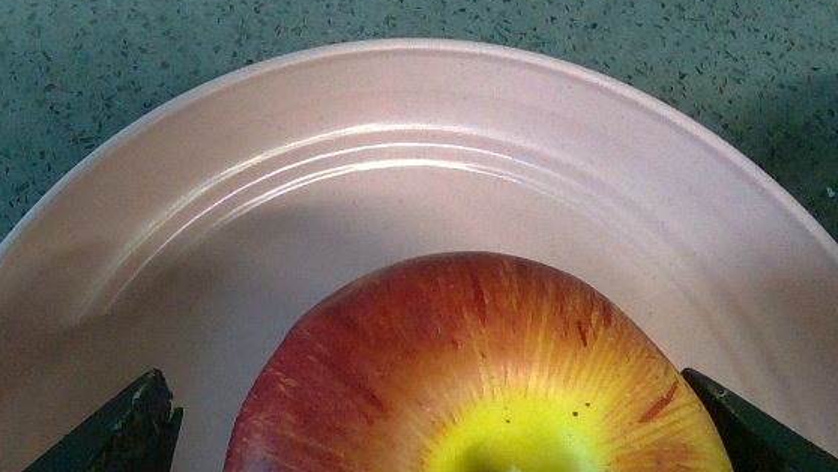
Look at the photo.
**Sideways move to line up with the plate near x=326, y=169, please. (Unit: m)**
Left 0.016 metres.

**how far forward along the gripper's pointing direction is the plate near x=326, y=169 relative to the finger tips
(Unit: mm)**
60 millimetres.

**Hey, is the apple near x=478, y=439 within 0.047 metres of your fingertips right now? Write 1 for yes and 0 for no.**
1

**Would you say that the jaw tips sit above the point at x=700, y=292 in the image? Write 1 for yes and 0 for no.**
0.

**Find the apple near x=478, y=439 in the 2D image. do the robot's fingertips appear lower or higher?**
Higher.

